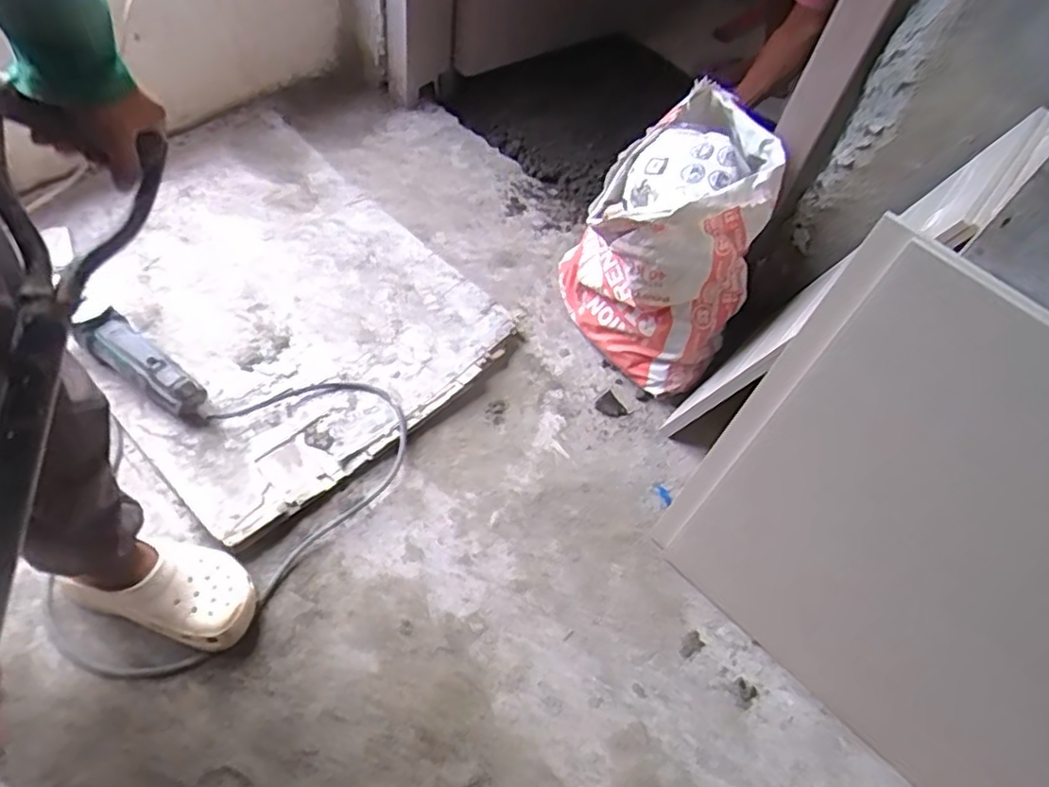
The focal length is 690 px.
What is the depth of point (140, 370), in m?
1.007
